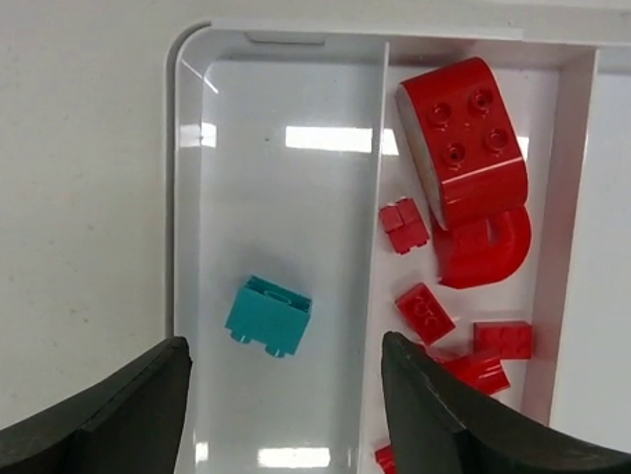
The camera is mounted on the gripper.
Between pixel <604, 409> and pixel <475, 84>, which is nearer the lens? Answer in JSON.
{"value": "pixel <475, 84>"}
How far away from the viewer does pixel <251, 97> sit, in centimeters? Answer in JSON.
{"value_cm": 24.9}
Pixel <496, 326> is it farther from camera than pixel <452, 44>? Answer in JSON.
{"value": true}
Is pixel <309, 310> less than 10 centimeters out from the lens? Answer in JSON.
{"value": false}
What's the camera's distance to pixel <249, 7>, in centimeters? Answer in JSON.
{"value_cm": 24.9}
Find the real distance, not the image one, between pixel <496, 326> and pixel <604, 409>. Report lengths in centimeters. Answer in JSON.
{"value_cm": 7.1}
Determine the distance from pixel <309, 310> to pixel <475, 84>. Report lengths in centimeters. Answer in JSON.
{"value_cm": 11.0}
